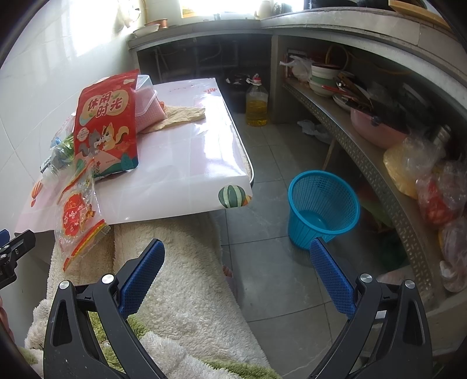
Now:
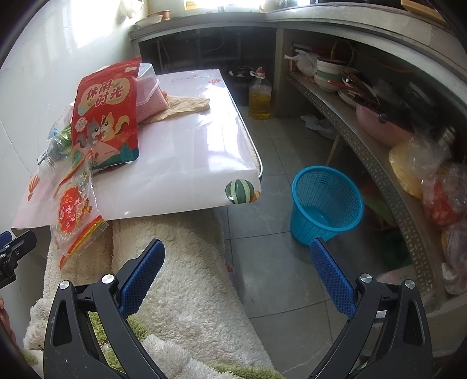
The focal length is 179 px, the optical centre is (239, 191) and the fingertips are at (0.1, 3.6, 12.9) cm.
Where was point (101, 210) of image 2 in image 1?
[104, 214]
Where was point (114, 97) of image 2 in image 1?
[114, 109]
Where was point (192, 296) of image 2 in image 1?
[188, 294]
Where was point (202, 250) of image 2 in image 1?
[198, 252]
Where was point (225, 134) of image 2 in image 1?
[221, 143]
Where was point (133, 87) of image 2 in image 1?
[131, 98]
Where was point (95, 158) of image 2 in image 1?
[97, 166]
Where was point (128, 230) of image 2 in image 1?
[129, 234]
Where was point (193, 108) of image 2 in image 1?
[189, 118]
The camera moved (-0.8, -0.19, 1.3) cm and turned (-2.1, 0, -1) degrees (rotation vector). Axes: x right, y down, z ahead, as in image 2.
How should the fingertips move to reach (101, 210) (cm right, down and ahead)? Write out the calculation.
Same point in image 1: (104, 214)
Lens distortion: too large to triangulate
Depth by eye ≈ 16.9 cm
Right of the camera ≈ -16.6 cm
Down from the camera ≈ 2.2 cm
From the fingertips = (right, down, depth) - fingertips = (-16.6, 2.2, 16.9) - (0.1, 3.6, 12.9) = (-16.7, -1.4, 4.0) cm
If I closed now, would that point be between the fingertips? no
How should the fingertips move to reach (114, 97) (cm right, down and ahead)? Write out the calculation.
Same point in image 1: (114, 109)
Lens distortion: too large to triangulate
Depth by eye ≈ 18.8 cm
Right of the camera ≈ -18.3 cm
Down from the camera ≈ -13.8 cm
From the fingertips = (right, down, depth) - fingertips = (-18.3, -13.8, 18.8) - (0.1, 3.6, 12.9) = (-18.4, -17.4, 5.9) cm
If I closed now, would that point be between the fingertips? no
